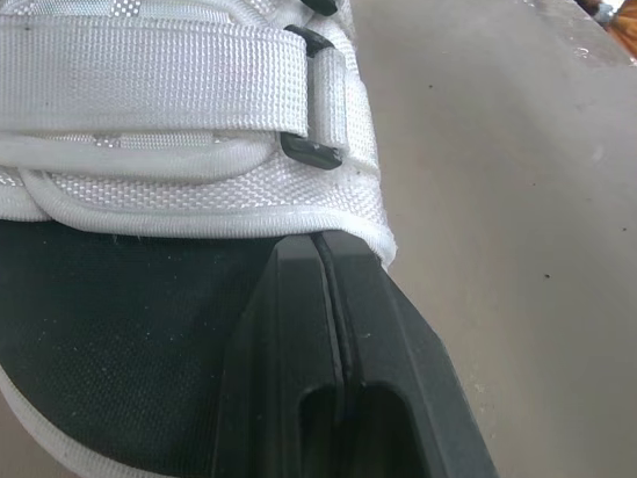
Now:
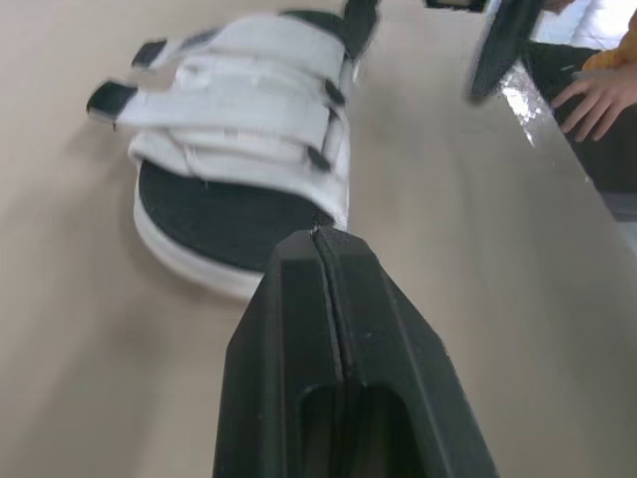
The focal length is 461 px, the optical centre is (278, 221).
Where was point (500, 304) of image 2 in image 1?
[546, 227]
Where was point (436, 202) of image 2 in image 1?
[428, 94]
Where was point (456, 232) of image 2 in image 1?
[462, 131]
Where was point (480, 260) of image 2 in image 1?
[504, 166]
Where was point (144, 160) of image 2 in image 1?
moved
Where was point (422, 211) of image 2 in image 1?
[409, 107]
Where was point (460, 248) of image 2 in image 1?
[471, 152]
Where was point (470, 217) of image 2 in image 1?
[478, 109]
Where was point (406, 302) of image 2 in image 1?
on the gripper
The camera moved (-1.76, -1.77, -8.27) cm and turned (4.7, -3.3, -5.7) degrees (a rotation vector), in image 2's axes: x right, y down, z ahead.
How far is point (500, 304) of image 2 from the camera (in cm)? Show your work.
Match in image 1: (546, 227)
Lens distortion: small
Without the rotation = (546, 227) rotated by (-4.7, 3.3, 5.7) degrees = (581, 295)
Shift in x = 581 - 500 = 81 px
Pixels from centre = 581 - 278 = 303 px
Depth = (focal length * move right - pixels from centre * move ahead) / shift = (461 * (-1.76) - 303 * (-8.27)) / 81 = (-811.36 - (-2505.81)) / 81 = 1694.45 / 81 = 20.9 cm
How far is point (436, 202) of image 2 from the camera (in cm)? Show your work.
Match in image 1: (428, 94)
Lens distortion: small
Without the rotation = (428, 94) rotated by (-4.7, 3.3, 5.7) degrees = (465, 148)
Shift in y = 148 - 202 = -54 px
Pixels from centre = 148 - 221 = -73 px
Depth = (focal length * move down - pixels from centre * move ahead) / shift = (461 * (-1.77) - (-73) * (-8.27)) / (-54) = (-815.97 - 603.71) / (-54) = -1419.68 / (-54) = 26.3 cm
